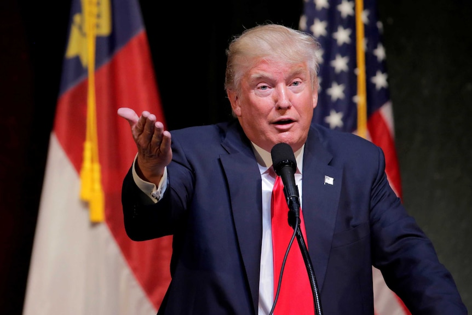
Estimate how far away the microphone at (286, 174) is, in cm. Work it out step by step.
Opposite edges: (279, 143), (297, 217)
Real size parallel to the image plane: about 14.0 cm
Size in the image = sqrt((297 - 279)^2 + (217 - 143)^2) = 76 px
Focal length: about 4510 px
Distance = focal length * real size / size in the image = 4510 * 14.0 / 76 = 830.8 cm
